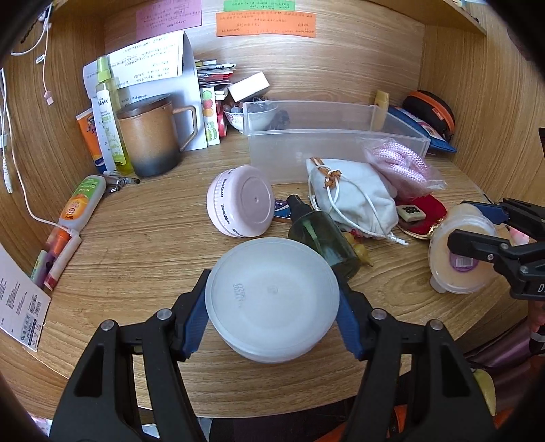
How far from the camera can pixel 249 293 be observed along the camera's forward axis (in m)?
0.097

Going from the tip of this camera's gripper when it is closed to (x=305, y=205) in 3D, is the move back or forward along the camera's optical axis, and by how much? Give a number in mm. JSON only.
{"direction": "forward", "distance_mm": 67}

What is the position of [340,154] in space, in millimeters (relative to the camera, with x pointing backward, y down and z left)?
(-224, -75, -78)

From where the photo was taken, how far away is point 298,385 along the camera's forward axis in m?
0.109

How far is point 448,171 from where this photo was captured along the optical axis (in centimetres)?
30.8

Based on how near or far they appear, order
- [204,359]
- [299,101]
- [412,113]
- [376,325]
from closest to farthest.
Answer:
[376,325], [204,359], [299,101], [412,113]

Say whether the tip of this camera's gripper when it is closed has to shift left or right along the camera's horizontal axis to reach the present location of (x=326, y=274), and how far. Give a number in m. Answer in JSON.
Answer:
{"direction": "right", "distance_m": 0.028}

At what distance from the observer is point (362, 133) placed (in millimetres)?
205

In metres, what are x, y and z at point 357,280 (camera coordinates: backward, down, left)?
(-0.155, 0.049, -0.069)

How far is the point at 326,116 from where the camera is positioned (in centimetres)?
33.4

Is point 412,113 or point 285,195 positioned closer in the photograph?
point 285,195

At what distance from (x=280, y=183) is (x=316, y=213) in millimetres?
85

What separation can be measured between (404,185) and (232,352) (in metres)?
0.210

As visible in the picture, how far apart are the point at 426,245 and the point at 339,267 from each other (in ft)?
0.402

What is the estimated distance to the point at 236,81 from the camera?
355 mm

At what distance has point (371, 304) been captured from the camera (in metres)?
0.139

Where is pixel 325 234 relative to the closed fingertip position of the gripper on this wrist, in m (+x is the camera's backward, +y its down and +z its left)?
(-0.026, -0.024, -0.041)

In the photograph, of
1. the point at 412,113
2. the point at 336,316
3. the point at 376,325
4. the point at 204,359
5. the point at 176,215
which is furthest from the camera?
the point at 412,113

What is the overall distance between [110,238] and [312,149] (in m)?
0.249

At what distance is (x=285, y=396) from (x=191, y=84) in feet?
1.207

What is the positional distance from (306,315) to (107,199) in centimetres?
31.4

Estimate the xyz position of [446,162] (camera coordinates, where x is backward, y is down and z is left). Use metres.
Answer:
(-0.344, -0.134, -0.399)

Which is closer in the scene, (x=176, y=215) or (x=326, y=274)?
(x=326, y=274)

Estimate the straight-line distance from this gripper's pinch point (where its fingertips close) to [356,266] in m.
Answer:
0.065

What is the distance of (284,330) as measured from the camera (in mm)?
83

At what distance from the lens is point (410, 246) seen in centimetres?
17.8

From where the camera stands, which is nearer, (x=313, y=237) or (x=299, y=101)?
(x=313, y=237)
